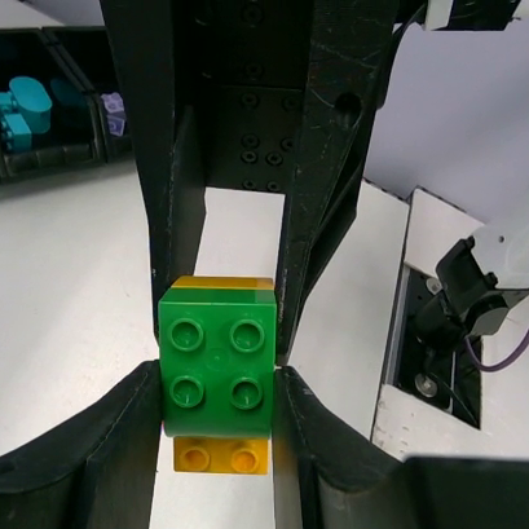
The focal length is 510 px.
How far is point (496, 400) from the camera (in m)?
0.605
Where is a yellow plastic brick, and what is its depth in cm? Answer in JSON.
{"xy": [215, 455], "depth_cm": 16.0}
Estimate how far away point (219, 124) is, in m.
0.185
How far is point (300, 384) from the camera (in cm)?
12.6
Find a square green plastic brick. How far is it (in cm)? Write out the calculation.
Position in the image: (217, 333)
Edge pixels: (217, 290), (217, 436)
Size in the image = 436 − 290 = 146 px
True size ≈ 4.0 cm
Depth = focal length × true size ÷ size in the image = 510 × 4.0 ÷ 146 = 14.0 cm
